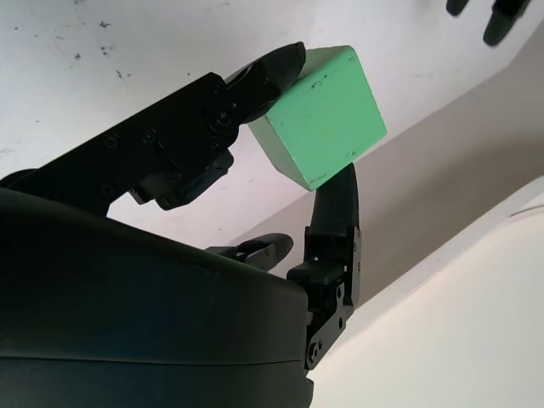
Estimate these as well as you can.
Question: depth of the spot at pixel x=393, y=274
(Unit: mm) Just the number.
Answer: 956

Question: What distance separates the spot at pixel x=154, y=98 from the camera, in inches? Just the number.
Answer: 12.2

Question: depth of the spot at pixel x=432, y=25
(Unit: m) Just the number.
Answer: 0.482

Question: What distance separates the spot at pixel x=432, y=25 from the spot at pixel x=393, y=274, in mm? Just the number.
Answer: 670

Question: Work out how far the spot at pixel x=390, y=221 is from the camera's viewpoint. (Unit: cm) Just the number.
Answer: 99.8

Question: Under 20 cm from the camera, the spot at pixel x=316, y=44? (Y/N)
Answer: N

